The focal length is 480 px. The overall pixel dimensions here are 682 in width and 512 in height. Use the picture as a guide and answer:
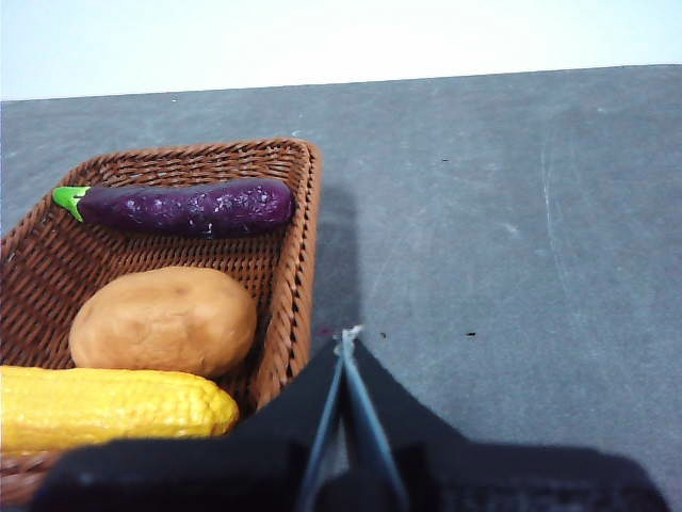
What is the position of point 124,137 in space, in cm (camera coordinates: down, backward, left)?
(-14.4, -59.2, 27.6)

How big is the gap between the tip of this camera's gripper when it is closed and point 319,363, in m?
0.025

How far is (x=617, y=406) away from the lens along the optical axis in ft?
0.791

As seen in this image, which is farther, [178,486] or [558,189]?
[558,189]

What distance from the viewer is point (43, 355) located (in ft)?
0.905

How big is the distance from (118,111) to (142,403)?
1.926ft

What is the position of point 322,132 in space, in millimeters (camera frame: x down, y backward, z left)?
(-141, -555, 31)

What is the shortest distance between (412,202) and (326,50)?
35.6 centimetres

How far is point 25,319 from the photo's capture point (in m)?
0.276

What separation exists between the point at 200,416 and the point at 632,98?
0.585 metres

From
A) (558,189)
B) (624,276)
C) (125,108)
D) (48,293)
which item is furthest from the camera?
(125,108)

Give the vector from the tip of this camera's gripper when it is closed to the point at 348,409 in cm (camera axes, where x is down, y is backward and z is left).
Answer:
(1.1, 2.0, 0.0)

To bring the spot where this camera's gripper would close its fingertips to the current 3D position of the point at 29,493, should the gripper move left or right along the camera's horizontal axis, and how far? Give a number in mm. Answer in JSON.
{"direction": "left", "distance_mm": 109}

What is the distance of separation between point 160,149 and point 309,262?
0.202 m

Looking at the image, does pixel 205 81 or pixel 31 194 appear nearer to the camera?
pixel 31 194

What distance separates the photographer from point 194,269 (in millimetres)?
251

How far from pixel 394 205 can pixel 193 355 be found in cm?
23.8

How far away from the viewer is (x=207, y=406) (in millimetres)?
206

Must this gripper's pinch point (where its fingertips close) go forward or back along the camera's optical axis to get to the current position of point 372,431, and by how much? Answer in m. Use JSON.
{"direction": "back", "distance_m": 0.047}

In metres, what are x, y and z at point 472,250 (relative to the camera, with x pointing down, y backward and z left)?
(-0.003, -0.355, -0.091)

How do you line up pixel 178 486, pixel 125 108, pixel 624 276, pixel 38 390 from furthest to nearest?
pixel 125 108, pixel 624 276, pixel 38 390, pixel 178 486

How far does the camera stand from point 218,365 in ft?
0.767

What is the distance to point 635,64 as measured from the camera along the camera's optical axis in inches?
25.50

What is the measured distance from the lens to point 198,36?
66.9cm

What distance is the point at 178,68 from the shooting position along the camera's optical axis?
698 millimetres

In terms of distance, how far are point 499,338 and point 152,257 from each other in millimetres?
247

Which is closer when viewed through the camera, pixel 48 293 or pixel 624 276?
pixel 48 293
